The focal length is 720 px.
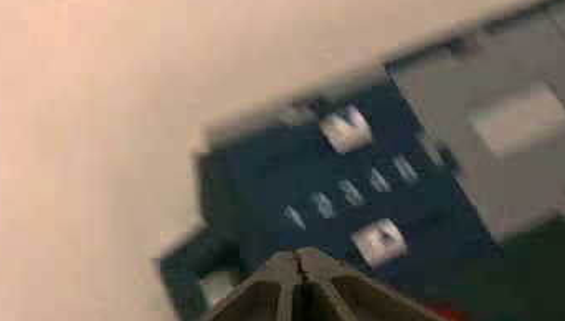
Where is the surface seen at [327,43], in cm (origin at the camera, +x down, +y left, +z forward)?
(-7.8, -3.0, 47.8)

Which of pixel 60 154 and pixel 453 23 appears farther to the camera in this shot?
pixel 453 23

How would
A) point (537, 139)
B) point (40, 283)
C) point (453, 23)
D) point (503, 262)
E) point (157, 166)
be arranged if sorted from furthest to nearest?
point (453, 23), point (157, 166), point (40, 283), point (537, 139), point (503, 262)

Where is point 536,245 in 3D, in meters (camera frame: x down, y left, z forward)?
(0.040, -0.117, 0.338)

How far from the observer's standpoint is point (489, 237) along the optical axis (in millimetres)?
338

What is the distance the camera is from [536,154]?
1.177ft

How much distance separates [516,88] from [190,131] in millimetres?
191

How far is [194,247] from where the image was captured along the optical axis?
32.4 centimetres

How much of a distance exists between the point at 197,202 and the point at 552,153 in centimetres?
19.4

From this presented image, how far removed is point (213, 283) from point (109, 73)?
18.8cm

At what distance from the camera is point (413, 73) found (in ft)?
1.221

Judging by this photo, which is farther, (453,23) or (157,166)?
(453,23)

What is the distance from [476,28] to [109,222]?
0.761 feet

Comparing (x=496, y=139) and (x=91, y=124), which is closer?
(x=496, y=139)

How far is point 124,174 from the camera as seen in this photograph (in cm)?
42.7

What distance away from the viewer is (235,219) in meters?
0.331

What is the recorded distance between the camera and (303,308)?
0.393ft

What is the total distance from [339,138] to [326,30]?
0.516 feet

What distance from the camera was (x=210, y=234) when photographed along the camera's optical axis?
32.7 centimetres

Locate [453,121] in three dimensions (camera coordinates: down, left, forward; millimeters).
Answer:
(-20, -85, 363)

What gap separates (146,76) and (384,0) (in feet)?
0.563

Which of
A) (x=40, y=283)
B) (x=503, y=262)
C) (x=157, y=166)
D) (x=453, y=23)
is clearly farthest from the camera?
(x=453, y=23)

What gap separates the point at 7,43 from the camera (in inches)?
17.99
